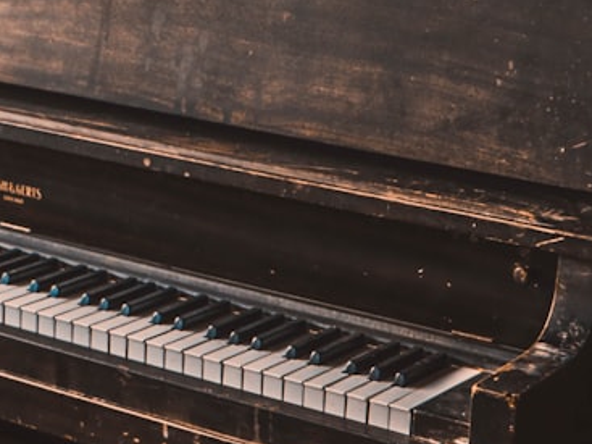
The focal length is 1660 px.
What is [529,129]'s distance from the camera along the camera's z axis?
6.30ft

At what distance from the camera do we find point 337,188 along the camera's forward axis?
1.97 m

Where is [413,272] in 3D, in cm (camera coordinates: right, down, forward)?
(14, 6, 199)

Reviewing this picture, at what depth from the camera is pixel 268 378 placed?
1927 mm

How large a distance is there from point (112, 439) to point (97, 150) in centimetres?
37

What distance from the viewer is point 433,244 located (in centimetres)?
196

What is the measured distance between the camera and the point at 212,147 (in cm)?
212

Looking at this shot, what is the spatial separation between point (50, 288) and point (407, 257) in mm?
500

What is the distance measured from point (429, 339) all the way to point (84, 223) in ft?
1.79

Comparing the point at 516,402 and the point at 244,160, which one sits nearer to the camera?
the point at 516,402

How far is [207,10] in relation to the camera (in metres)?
2.16

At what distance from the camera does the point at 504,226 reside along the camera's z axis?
1.86m

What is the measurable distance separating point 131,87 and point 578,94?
0.64 metres

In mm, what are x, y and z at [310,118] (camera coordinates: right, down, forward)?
(18, -129, 2072)

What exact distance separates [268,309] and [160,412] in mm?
202

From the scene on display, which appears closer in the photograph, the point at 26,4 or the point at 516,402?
the point at 516,402

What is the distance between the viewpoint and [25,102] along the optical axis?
2320 mm

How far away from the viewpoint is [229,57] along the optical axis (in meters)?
2.14

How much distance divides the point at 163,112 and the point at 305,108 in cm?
22

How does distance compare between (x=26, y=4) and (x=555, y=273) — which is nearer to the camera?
(x=555, y=273)

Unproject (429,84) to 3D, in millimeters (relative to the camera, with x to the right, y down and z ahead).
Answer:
(161, -164, 1990)
